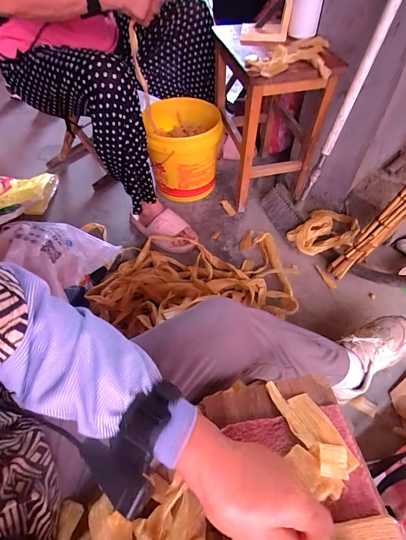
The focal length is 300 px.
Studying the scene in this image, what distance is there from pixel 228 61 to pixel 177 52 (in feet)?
0.70

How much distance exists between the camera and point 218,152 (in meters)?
1.13

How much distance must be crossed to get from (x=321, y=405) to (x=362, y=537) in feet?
0.39

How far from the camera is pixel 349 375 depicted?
58.6cm

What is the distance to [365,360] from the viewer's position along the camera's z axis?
1.901 ft

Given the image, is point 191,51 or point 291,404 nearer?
point 291,404

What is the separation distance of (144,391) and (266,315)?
0.848 ft

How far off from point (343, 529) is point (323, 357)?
293mm

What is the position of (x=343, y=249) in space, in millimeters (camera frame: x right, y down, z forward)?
(409, -60, 870)

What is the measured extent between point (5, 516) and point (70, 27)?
0.90 metres

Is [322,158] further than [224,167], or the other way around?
[224,167]

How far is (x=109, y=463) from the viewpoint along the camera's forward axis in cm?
25.4

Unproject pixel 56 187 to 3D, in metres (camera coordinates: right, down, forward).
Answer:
(-0.519, -0.292, 1.056)

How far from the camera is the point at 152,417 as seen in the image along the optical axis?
0.25m

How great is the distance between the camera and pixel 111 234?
3.198 ft

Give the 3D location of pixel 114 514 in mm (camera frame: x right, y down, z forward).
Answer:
(-90, 248, 304)

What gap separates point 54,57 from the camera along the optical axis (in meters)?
0.65

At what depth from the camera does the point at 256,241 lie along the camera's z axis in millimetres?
915

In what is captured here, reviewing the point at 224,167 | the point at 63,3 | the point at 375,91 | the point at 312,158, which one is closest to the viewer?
the point at 63,3

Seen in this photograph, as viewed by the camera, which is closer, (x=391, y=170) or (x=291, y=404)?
(x=291, y=404)

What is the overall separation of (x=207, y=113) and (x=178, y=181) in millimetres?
246

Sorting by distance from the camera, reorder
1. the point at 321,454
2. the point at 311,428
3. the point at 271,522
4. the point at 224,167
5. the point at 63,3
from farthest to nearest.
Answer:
the point at 224,167, the point at 63,3, the point at 311,428, the point at 321,454, the point at 271,522

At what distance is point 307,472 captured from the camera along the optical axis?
30.4 centimetres
